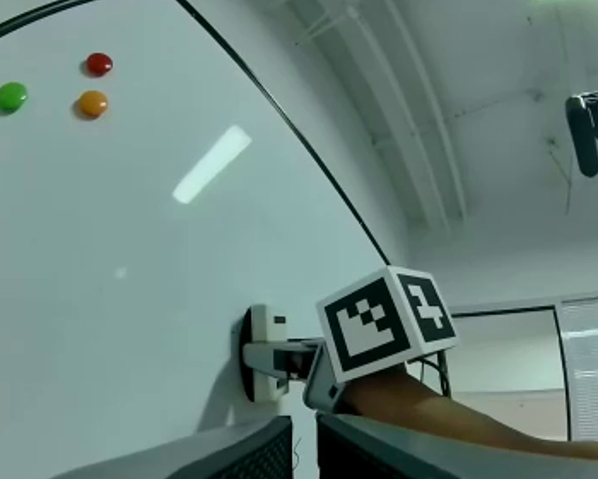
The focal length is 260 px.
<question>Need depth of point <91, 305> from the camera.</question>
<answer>0.176 m</answer>
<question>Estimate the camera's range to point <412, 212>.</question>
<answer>2.757 m</answer>
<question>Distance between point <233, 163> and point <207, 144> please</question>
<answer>0.043 m</answer>
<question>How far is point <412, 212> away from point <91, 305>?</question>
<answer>2.967 m</answer>
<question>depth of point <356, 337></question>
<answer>0.164 m</answer>
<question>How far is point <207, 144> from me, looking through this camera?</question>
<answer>0.324 m</answer>
